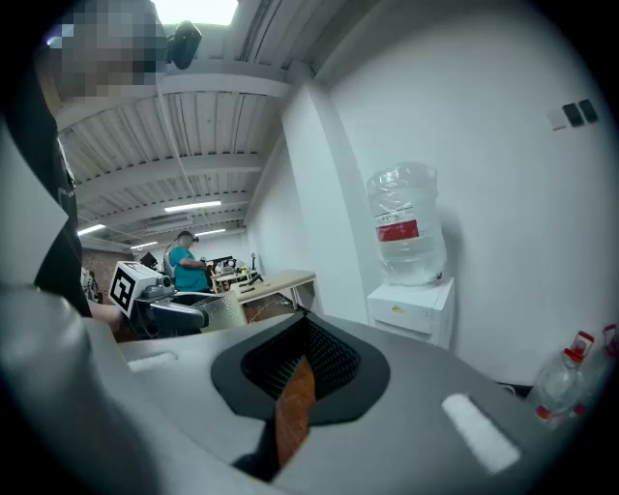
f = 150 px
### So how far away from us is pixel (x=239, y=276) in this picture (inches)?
106.6

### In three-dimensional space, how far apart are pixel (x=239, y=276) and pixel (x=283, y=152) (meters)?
2.343

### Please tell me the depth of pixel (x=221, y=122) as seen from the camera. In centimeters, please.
142.5

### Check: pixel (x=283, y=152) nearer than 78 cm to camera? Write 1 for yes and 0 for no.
0

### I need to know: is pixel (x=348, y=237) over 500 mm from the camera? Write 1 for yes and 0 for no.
1

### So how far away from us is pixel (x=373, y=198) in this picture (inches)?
20.5

